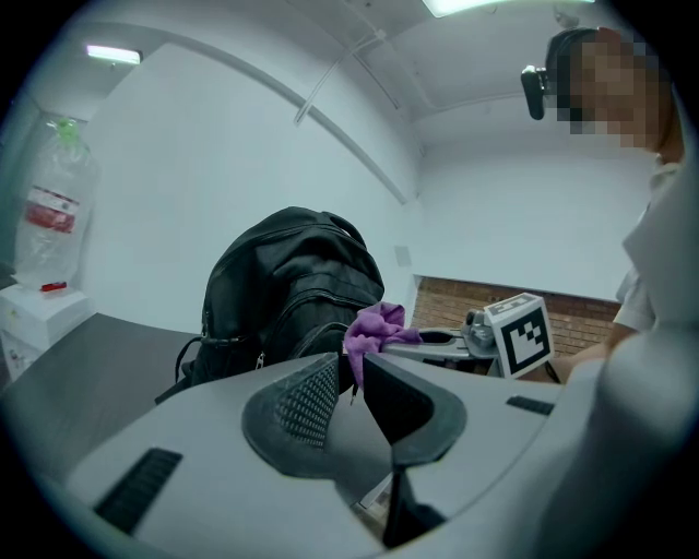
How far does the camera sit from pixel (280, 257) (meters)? 0.199 m
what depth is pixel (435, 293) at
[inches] 59.9 in
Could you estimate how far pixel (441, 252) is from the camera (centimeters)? 142.2 cm
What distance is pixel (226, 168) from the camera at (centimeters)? 56.3 cm
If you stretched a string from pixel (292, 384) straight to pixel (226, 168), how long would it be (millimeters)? 894 mm
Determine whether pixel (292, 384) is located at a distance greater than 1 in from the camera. Yes
